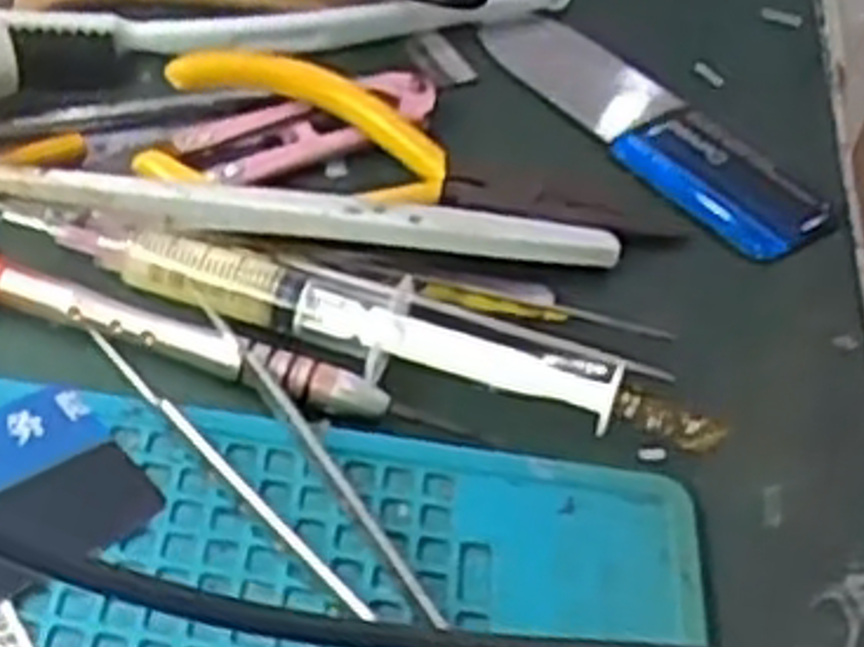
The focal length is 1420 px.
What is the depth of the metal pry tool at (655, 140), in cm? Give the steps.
Opposite edges: (497, 24), (805, 244)
True size parallel to the image plane: about 10.1 cm
Apparent size = sqrt((805 - 497)^2 + (244 - 24)^2) = 379 px
Depth = focal length * true size / apparent size = 1420 * 10.1 / 379 = 37.8 cm
